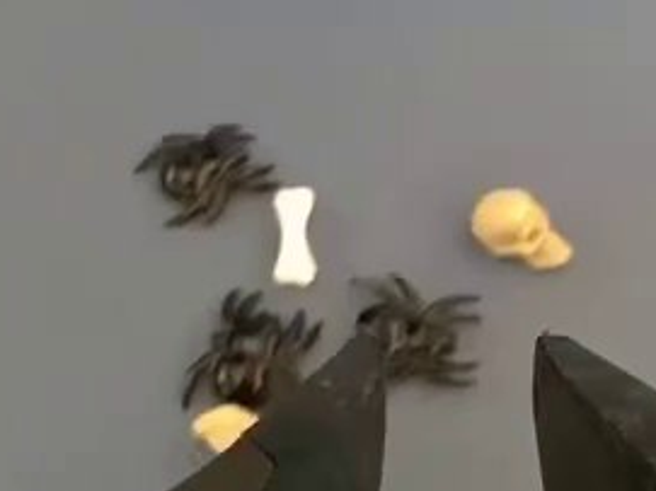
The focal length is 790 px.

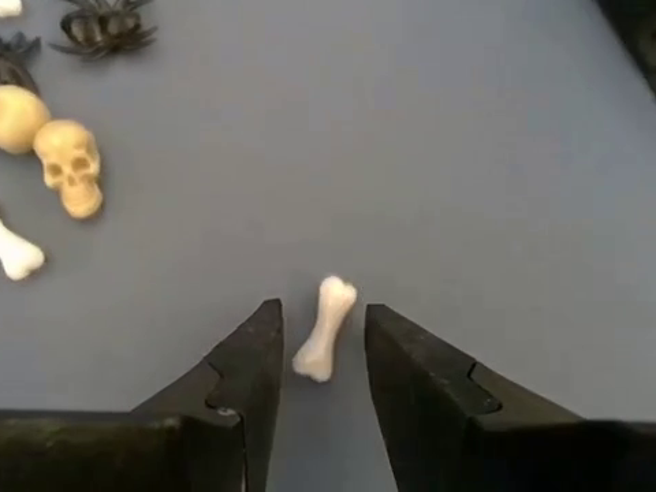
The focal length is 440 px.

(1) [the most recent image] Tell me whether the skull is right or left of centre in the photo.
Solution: left
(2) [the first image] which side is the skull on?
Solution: right
